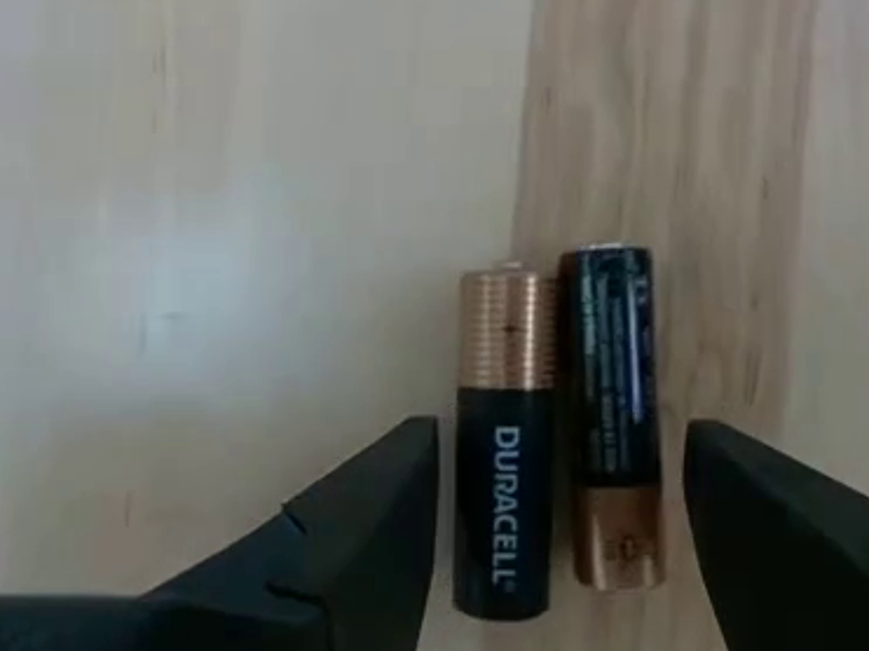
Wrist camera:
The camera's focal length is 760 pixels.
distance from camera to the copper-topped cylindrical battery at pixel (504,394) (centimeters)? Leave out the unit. 10.1
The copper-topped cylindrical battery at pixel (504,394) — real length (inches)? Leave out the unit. 1.8
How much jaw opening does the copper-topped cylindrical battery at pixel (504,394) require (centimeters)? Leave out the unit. 1.3
